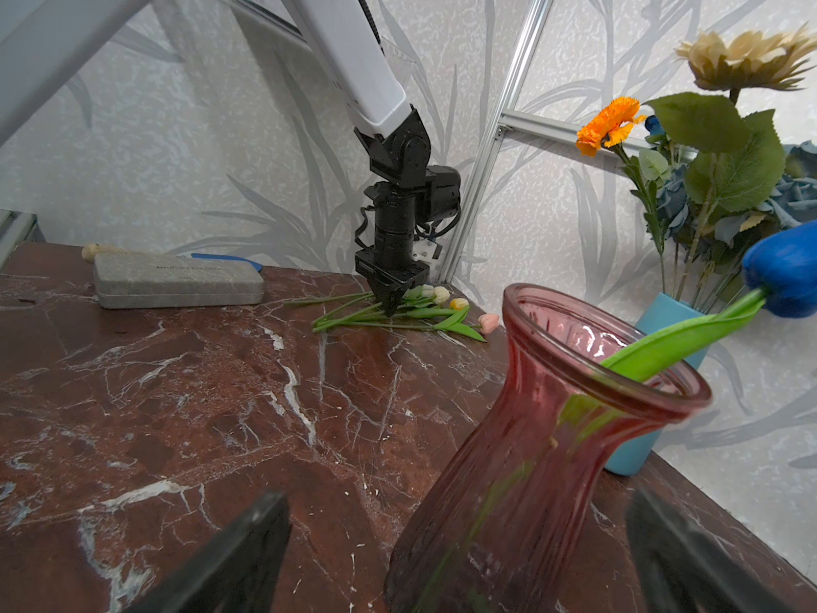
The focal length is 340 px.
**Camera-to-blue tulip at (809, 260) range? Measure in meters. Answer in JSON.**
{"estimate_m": 0.140}

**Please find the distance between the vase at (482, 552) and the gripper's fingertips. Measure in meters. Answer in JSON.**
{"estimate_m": 0.104}

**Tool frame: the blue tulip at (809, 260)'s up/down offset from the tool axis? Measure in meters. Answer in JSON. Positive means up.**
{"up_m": 0.041}

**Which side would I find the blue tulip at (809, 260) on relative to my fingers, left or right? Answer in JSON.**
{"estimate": "right"}

